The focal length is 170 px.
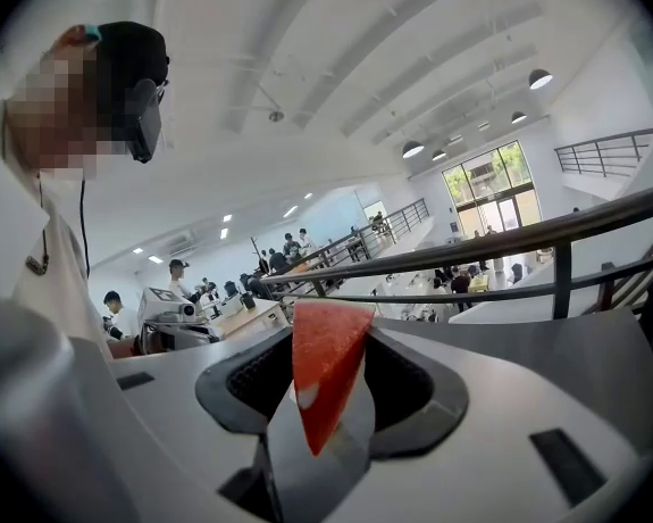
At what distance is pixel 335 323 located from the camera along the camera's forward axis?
3.68 inches

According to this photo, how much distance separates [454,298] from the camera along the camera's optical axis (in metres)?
0.591

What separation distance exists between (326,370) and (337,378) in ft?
0.033

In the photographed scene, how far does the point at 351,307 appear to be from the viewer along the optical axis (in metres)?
0.101

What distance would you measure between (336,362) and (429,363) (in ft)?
0.141

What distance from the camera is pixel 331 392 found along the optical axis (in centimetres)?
8.0

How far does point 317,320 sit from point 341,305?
0.017 meters

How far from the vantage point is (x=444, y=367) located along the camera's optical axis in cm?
5.2

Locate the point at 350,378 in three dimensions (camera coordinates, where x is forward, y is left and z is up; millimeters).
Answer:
(87, -13, -66)

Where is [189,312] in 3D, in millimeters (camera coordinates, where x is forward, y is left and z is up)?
(240, 229, -87)

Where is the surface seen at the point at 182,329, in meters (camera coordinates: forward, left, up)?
(0.198, 0.206, -0.100)

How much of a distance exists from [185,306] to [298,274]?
1.315 meters

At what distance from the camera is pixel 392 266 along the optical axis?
0.743 meters

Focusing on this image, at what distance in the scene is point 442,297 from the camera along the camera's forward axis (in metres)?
0.640

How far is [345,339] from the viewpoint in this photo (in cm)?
8.5

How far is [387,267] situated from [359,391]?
517mm

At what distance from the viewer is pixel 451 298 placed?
60.3 cm

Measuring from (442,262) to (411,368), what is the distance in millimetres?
624
